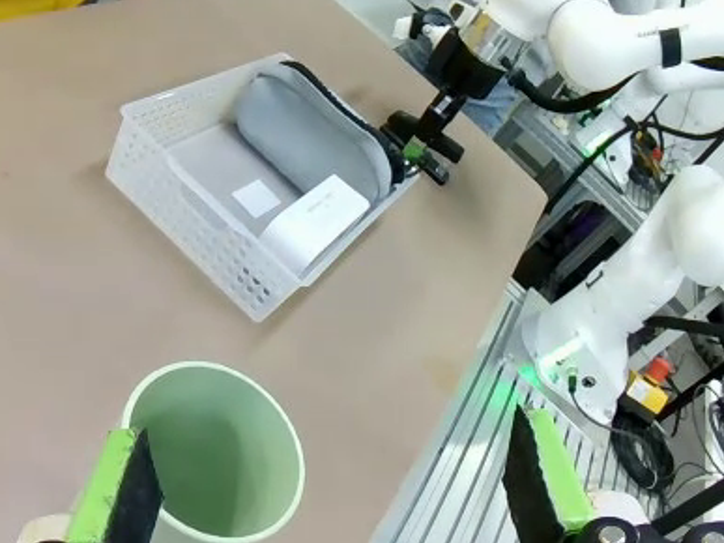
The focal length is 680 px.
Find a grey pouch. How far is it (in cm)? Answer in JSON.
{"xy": [292, 118], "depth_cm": 70.3}
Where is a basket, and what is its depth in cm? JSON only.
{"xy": [169, 193], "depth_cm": 56.0}
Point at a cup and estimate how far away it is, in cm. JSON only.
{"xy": [227, 454], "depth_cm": 34.4}
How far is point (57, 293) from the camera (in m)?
0.49
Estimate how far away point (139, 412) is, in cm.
30.3
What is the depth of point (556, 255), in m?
2.45
